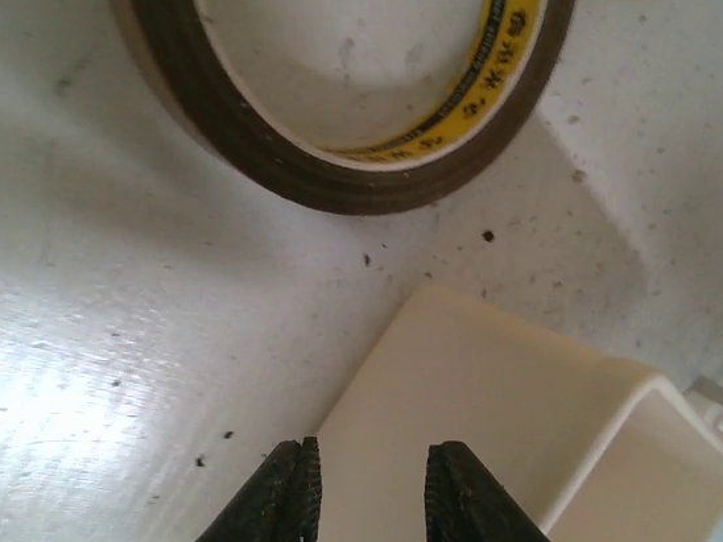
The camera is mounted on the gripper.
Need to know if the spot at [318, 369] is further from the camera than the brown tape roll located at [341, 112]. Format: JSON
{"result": true}
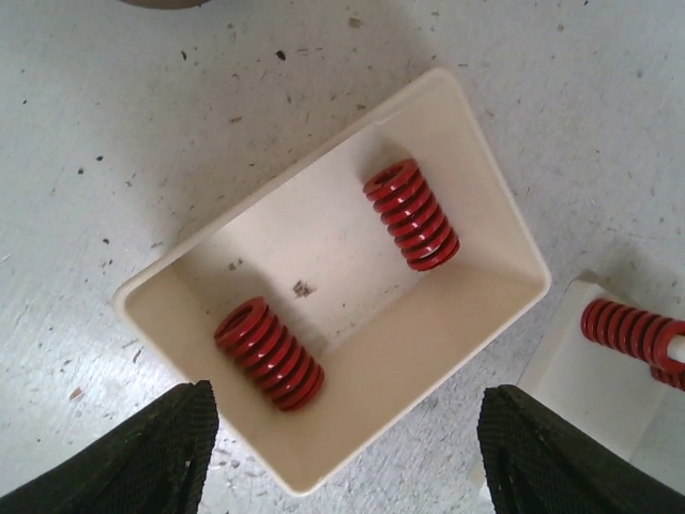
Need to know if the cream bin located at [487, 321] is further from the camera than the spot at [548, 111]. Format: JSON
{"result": false}
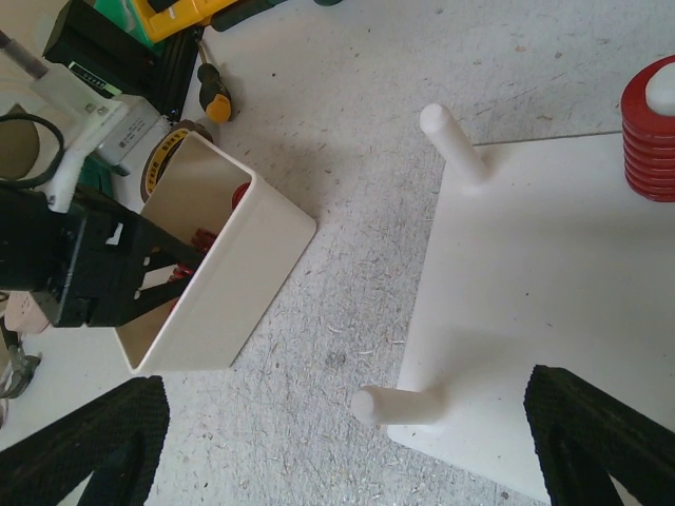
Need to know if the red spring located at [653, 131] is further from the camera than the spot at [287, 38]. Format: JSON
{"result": false}
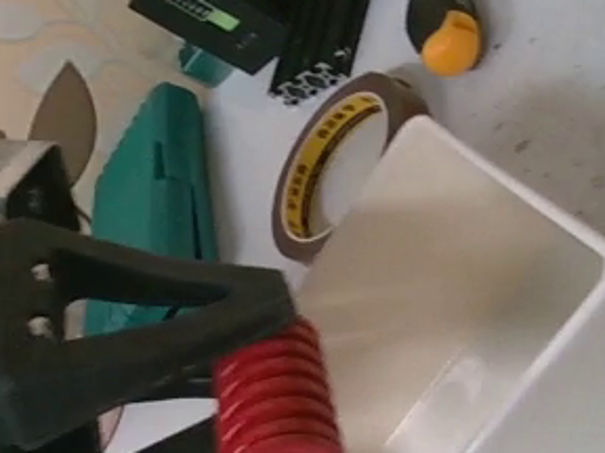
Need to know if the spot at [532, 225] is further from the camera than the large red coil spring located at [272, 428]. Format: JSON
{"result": true}
